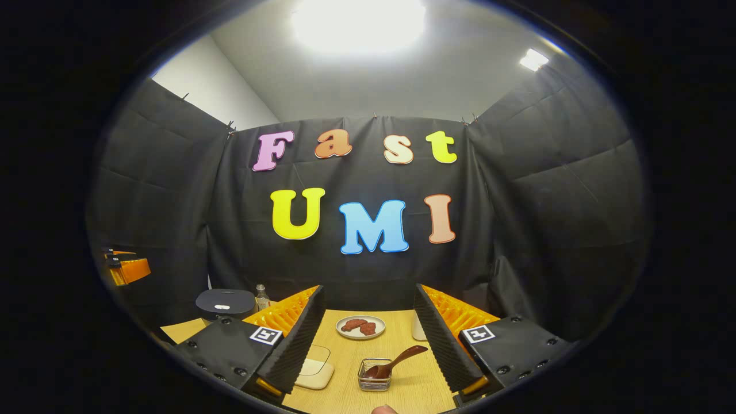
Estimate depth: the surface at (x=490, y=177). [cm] The surface at (x=490, y=177) sits about 94.5 centimeters away.
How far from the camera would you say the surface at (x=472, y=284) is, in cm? Estimated at 90.7 centimeters.
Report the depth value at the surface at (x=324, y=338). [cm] The depth is 52.8 centimeters.
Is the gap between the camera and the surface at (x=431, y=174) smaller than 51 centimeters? No
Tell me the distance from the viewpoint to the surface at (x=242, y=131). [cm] Close to 113.8 centimeters.
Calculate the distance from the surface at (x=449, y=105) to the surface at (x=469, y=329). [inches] Around 130.3 inches, point to point.
